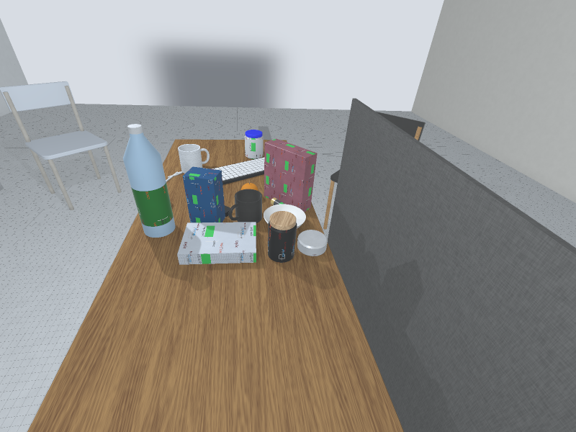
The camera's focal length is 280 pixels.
**In three-dimensional space, how far apart are the can at pixel (312, 243) and the mug at pixel (191, 156), in millimetres?**
approx 639 millimeters

**The book at pixel (218, 243) vs point (45, 420): how much deeper into the scene is the first, in millimetres?**
Looks like 317 millimeters.

**Could you check if the jar at pixel (281, 236) is closer to the camera than 500 millimeters?**
No

**Check the photo: how much farther is point (420, 325) than the can at pixel (312, 243), in millimetres?**
Estimated 190 millimeters.

